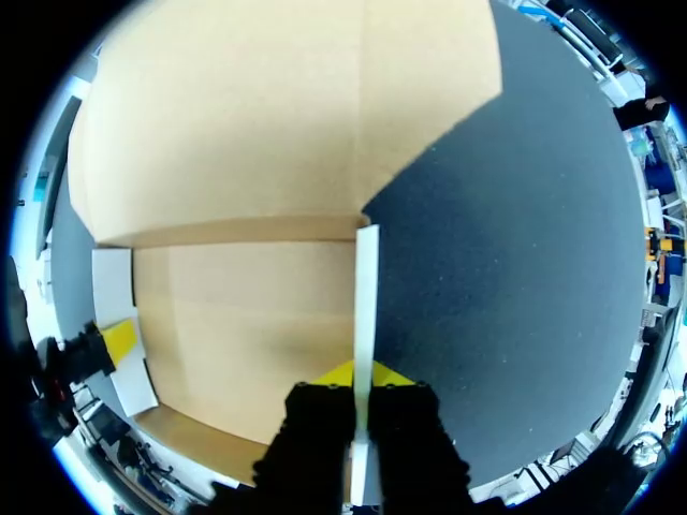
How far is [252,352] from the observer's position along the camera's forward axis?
0.11 meters

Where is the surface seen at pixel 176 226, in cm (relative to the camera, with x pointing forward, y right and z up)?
(10.7, -11.8, 3.1)

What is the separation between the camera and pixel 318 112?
4.01 inches

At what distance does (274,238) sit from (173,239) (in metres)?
0.08

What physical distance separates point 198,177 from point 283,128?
63mm

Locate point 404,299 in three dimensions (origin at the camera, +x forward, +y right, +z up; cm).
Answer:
(10.9, 2.2, -1.2)

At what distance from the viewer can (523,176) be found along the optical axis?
104 millimetres

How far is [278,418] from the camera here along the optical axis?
0.372ft

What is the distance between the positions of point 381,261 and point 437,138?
7.7 cm

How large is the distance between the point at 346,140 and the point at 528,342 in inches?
6.51

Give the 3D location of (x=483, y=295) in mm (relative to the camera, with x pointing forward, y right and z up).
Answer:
(109, 68, -11)

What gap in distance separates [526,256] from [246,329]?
0.17 meters

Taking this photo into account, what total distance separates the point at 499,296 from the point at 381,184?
9.0 cm

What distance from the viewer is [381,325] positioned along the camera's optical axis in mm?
109

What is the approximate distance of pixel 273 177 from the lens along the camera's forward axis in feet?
0.34

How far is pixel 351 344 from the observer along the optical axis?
0.370ft

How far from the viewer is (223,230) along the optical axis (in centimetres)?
10.8

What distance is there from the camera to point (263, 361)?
109 mm
